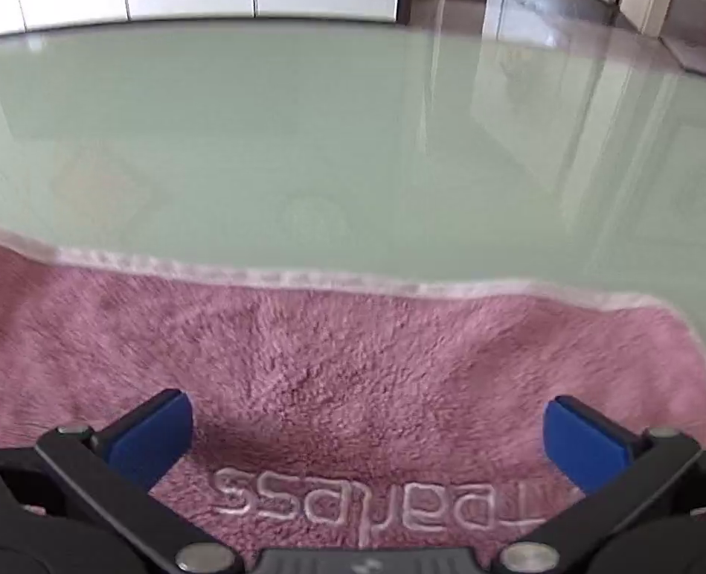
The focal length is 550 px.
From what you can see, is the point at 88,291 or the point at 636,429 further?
the point at 88,291

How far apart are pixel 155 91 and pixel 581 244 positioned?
22.4cm

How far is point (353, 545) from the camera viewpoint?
0.420 feet

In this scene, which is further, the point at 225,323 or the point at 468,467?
the point at 225,323

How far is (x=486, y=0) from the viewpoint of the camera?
1.60m

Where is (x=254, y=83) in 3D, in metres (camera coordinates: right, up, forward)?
(-0.052, 0.106, 0.272)

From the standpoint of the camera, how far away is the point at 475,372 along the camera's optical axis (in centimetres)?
16.1

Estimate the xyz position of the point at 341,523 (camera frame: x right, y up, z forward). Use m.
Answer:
(-0.003, -0.060, 0.132)

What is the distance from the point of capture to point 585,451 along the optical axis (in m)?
0.10

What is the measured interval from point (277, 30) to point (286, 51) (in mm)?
30

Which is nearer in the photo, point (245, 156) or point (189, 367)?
point (189, 367)

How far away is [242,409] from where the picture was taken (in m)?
0.15

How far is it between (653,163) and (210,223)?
212 millimetres

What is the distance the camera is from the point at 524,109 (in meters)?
0.27

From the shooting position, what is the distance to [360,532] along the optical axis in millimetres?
130

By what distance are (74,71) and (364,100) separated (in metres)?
0.18

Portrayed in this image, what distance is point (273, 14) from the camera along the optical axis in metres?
1.30

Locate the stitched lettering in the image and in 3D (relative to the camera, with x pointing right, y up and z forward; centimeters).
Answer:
[372, 507], at (0.5, -5.7, 13.5)
